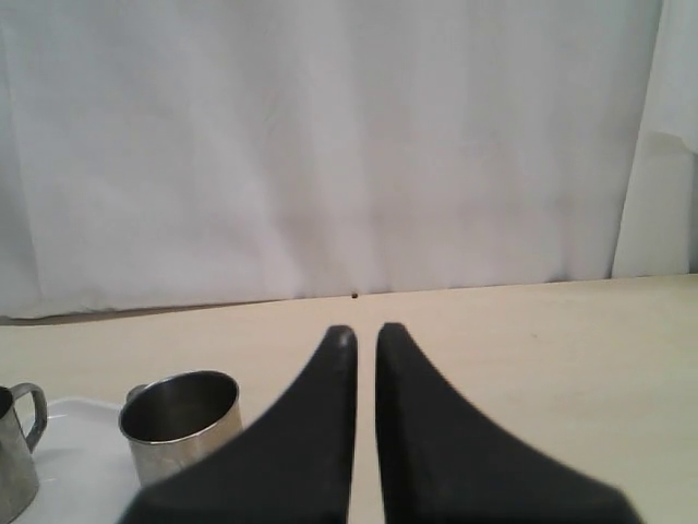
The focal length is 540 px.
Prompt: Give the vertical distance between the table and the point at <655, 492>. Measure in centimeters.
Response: 0.0cm

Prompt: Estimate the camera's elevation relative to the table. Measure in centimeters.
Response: 30.2cm

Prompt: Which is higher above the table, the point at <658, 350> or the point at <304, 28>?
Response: the point at <304, 28>

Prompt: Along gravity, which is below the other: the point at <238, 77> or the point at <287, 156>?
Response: the point at <287, 156>

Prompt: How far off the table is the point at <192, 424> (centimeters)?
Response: 3.4cm

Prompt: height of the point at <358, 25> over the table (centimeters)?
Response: 34.2cm

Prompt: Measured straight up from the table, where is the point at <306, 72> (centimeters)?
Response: 29.5cm

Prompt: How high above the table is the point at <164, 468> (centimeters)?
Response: 5.8cm

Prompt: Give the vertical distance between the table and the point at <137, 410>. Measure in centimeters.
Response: 7.4cm

